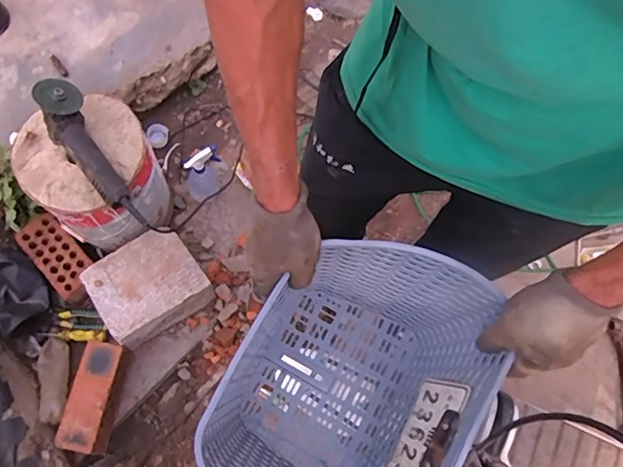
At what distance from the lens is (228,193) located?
1.375 meters

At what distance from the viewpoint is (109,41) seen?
129.8 centimetres

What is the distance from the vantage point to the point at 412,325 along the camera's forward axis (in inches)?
28.86

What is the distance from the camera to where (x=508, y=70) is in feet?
1.109

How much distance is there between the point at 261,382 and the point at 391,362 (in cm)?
19.4

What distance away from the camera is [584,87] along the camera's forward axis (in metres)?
0.343

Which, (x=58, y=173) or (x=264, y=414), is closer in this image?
(x=264, y=414)

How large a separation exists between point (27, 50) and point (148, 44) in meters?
0.319

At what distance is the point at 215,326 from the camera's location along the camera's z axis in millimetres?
1217

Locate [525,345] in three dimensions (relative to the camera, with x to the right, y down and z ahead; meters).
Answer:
(0.206, 0.111, 0.511)

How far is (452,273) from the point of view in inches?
21.74

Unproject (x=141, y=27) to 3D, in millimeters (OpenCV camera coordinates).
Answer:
(-481, -579, 1334)

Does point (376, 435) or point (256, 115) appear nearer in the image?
point (256, 115)

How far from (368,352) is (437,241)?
294mm

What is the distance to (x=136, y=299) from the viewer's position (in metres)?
1.075

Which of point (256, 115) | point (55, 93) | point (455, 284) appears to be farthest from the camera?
point (55, 93)

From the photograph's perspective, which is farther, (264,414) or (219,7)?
(264,414)

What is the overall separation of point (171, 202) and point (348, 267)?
0.826 m

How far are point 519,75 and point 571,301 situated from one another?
9.67 inches

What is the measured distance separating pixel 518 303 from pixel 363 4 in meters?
1.381

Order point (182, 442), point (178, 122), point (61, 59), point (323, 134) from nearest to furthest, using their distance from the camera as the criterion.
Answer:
point (323, 134), point (182, 442), point (61, 59), point (178, 122)

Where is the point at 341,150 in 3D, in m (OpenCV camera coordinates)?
(0.036, -0.110, 0.662)

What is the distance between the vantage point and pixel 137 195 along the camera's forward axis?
1.047m
